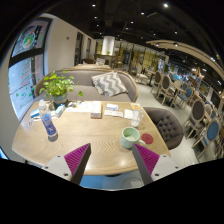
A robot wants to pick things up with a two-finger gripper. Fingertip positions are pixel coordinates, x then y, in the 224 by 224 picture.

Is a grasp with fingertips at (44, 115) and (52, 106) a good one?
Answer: No

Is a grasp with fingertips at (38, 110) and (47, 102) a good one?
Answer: Yes

